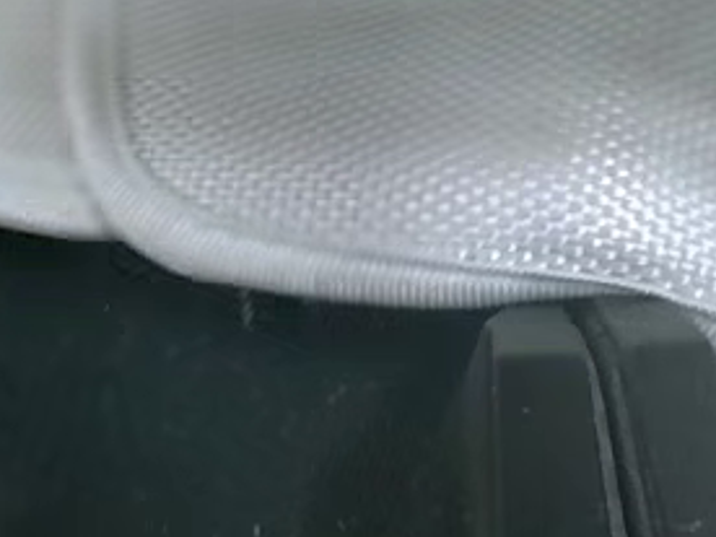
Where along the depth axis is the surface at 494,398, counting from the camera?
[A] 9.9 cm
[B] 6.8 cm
[B]
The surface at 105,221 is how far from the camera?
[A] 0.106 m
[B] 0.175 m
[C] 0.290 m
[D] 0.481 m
[A]
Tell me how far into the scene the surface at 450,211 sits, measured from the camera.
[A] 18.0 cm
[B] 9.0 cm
[B]
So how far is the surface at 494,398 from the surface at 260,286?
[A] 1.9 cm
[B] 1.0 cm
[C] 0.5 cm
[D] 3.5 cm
[D]
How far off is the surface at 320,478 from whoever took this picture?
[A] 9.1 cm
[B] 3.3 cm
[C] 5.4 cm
[A]
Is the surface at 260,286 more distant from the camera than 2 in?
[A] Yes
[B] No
[A]
